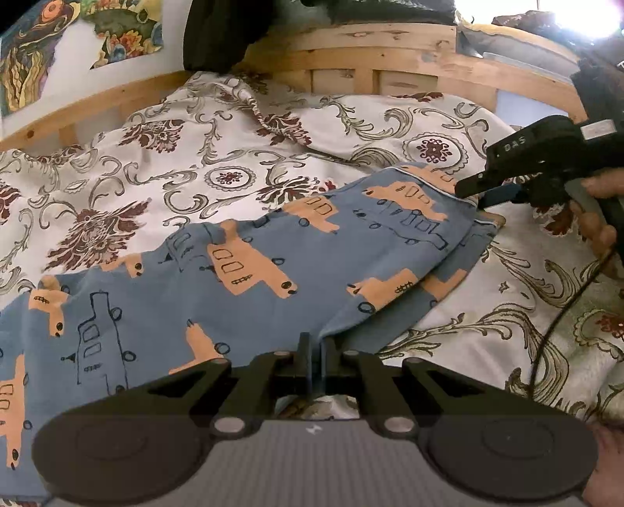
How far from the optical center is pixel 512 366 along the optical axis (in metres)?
0.142

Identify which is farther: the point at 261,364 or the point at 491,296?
the point at 491,296

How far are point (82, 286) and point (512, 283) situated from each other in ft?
1.151

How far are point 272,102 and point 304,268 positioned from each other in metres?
0.517

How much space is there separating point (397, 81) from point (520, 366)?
0.592 meters

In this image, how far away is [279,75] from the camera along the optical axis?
65.8cm

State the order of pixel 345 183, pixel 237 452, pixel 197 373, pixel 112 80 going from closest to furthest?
pixel 237 452 → pixel 197 373 → pixel 345 183 → pixel 112 80

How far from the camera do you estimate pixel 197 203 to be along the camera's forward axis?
330 millimetres

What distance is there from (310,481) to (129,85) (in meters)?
0.898

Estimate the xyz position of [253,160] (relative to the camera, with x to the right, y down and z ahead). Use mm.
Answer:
(-94, -167, 409)

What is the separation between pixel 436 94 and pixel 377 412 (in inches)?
18.99

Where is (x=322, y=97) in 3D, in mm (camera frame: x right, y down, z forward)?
(14, -338, 494)

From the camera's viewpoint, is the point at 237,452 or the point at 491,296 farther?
the point at 491,296

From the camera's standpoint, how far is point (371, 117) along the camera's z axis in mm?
386

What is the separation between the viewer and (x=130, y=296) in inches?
7.37

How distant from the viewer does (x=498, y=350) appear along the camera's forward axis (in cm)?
15.2

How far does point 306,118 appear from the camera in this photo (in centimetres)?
43.7

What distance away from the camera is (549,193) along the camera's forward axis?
0.204 meters

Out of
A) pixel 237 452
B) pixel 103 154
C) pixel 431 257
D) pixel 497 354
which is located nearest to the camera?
pixel 237 452

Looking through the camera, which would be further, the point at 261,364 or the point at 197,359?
the point at 197,359

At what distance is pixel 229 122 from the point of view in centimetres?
48.2

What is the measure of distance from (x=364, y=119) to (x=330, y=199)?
20.2cm

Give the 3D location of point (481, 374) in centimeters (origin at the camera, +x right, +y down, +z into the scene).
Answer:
(9.8, 6.1, 14.2)
